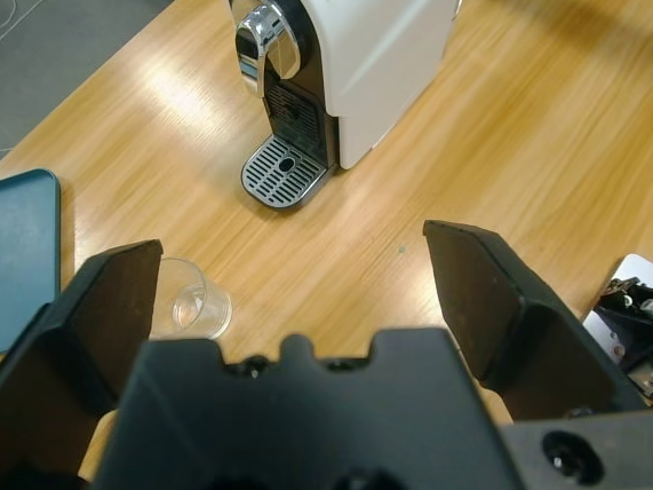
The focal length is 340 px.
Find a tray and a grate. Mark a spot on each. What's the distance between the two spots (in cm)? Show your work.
Tray: pixel (1, 259), depth ≈ 43.2 cm
Grate: pixel (280, 174), depth ≈ 38.3 cm
Offset in the image plane ≈ 37.3 cm
Depth offset = 43.2 - 38.3 = 4.9 cm
Distance = √(offset in the image plane² + depth offset²) = √(37.3² + 4.9²) = 37.6 cm
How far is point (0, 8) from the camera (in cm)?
188.2
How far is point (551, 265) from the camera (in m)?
0.336
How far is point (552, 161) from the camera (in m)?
0.367
